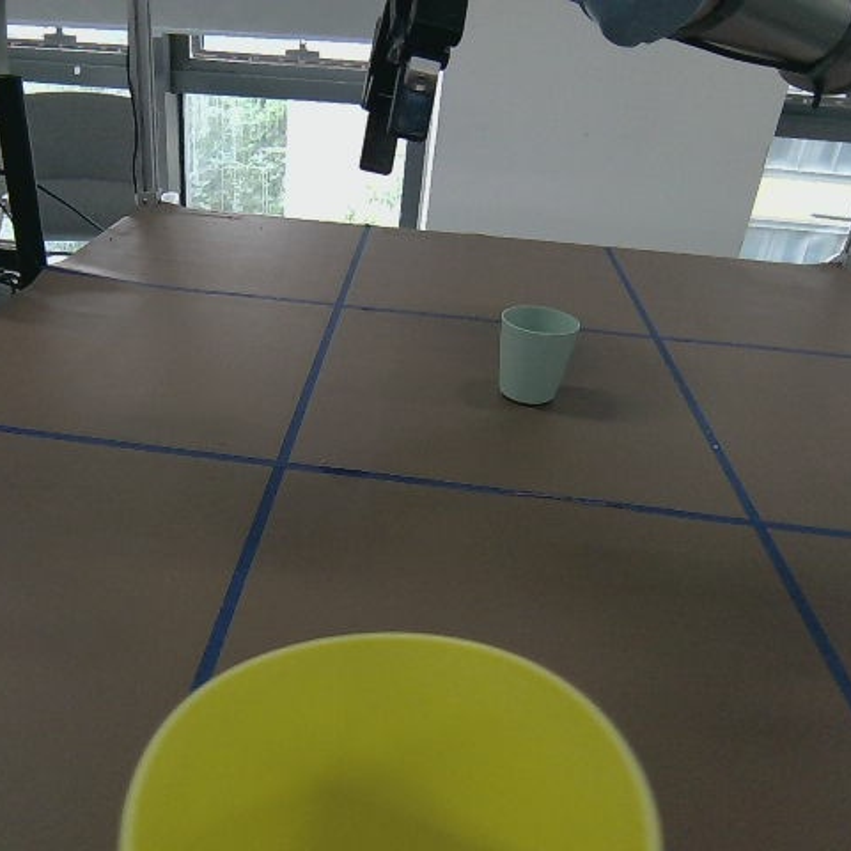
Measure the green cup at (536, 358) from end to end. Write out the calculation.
Real size ~ 10.5 cm
Edge pixels: (533, 405), (541, 308)
Size in the image = sqrt((541 - 533)**2 + (405 - 308)**2) = 97 px
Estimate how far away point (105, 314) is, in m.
0.987
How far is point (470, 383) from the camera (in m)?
0.879
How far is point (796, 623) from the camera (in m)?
0.573
